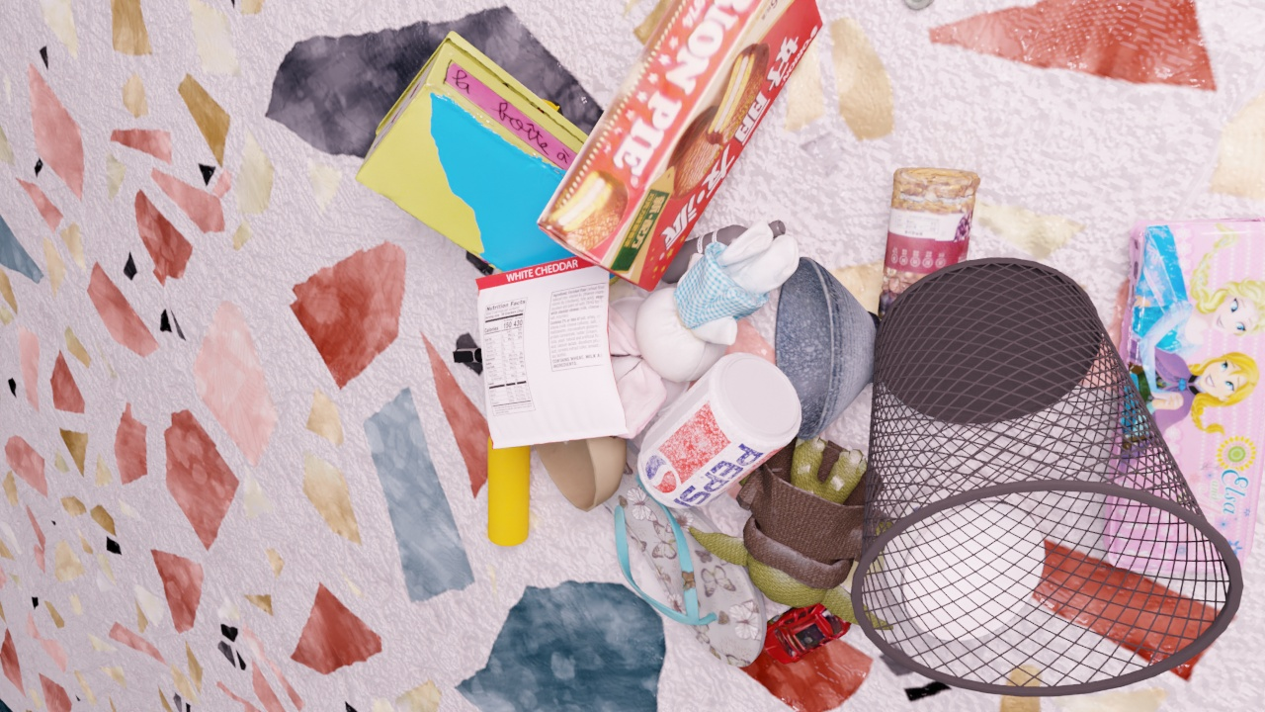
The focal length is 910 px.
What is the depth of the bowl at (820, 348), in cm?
67.9
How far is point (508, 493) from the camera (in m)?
0.908
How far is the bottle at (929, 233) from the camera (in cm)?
63.3
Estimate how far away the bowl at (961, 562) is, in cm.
66.7
